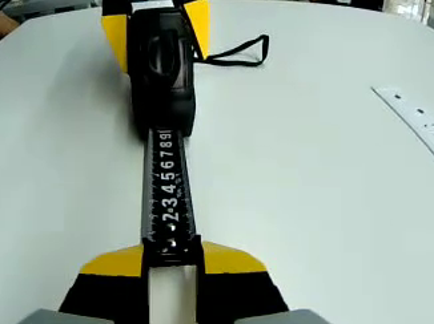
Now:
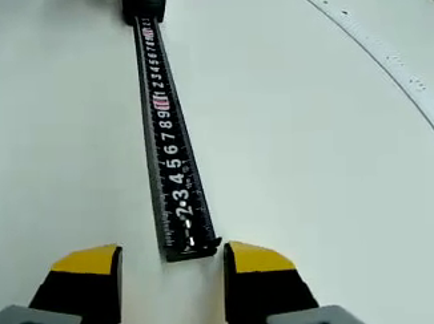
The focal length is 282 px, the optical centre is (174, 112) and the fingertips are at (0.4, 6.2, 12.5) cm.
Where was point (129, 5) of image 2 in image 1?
[141, 114]
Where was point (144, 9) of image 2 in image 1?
[165, 115]
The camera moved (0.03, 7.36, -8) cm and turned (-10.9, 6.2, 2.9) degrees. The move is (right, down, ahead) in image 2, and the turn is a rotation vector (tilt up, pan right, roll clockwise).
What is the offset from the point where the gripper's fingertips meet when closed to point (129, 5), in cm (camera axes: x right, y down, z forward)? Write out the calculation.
Match in image 1: (141, 114)
Lens distortion: too large to triangulate
Estimated depth: about 27.3 cm
Right of the camera: about -4.6 cm
Down from the camera: about -10.9 cm
Offset = (right, down, depth) - fingertips = (-4.6, -10.9, 27.3) - (0.4, 6.2, 12.5) = (-5.0, -17.1, 14.8) cm
Between the fingers? no
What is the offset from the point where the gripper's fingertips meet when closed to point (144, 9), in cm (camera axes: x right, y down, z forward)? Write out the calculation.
Match in image 1: (165, 115)
Lens distortion: too large to triangulate
Estimated depth: about 26.9 cm
Right of the camera: about -3.1 cm
Down from the camera: about -10.3 cm
Offset = (right, down, depth) - fingertips = (-3.1, -10.3, 26.9) - (0.4, 6.2, 12.5) = (-3.5, -16.5, 14.4) cm
Between the fingers? no
